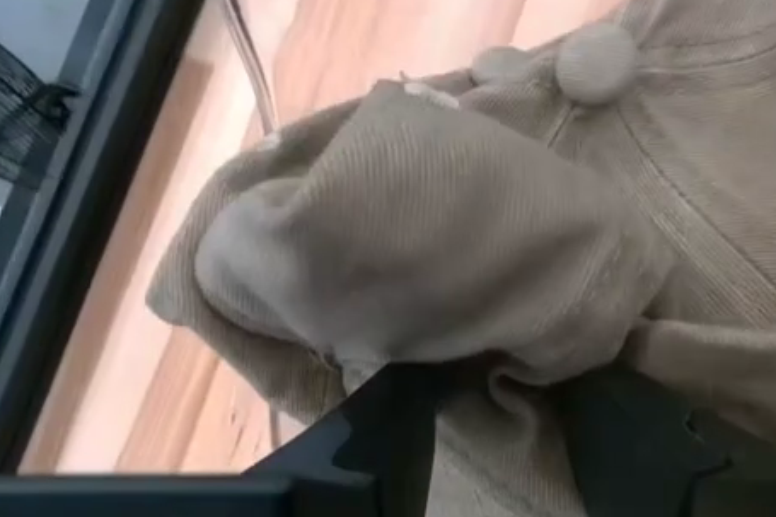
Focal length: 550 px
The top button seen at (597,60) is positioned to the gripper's right.
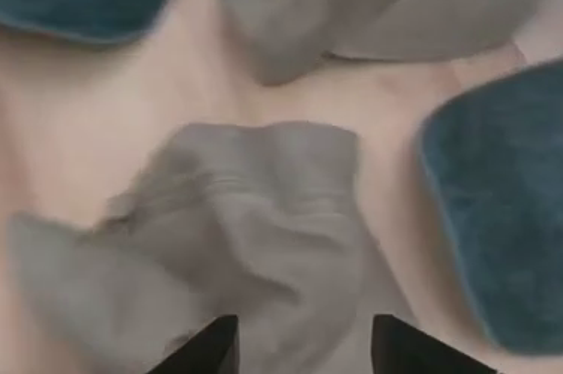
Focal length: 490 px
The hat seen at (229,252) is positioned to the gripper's left.
